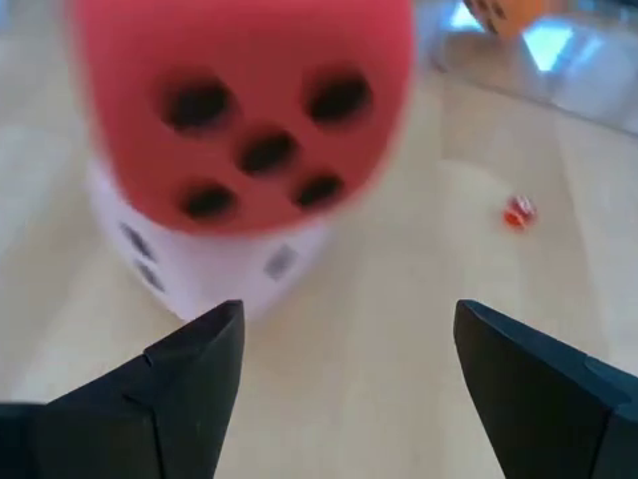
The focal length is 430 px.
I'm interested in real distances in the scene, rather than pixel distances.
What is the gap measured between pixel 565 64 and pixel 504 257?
269 mm

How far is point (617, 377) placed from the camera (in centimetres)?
6.9

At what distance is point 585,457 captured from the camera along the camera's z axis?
0.210 feet

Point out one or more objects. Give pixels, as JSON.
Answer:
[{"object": "red die", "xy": [250, 112]}, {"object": "pink die", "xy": [223, 260]}]

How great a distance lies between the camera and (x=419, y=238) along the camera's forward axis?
0.27 meters

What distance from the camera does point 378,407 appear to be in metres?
0.20

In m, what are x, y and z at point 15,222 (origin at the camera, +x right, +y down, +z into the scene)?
(-0.164, -0.009, 0.225)

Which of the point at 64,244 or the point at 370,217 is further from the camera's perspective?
the point at 370,217

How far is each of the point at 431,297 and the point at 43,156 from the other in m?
0.25

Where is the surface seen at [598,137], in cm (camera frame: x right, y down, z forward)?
(23.4, -8.5, 36.5)

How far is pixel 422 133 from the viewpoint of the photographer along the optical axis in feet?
1.08

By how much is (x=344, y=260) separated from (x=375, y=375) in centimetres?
6.8

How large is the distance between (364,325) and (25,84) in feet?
0.93

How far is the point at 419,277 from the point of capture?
24.9 cm

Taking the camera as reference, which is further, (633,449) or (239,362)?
(239,362)

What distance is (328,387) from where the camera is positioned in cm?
20.2

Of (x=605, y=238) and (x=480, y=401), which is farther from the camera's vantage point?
(x=605, y=238)

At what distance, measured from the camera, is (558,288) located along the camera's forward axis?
0.26 m
